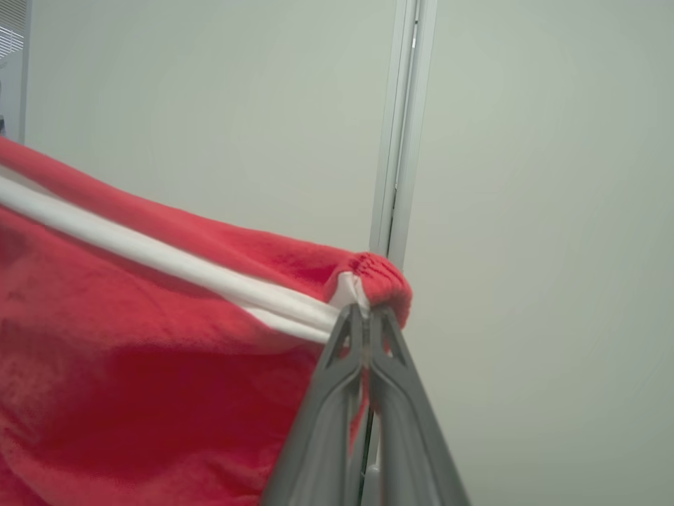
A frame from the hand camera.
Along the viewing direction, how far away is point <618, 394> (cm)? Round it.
53 centimeters.
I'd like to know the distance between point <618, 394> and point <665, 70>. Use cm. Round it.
I'd say 53 centimeters.
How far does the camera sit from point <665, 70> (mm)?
Looks like 521 millimeters.
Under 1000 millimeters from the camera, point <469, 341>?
yes
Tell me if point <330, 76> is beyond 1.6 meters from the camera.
no
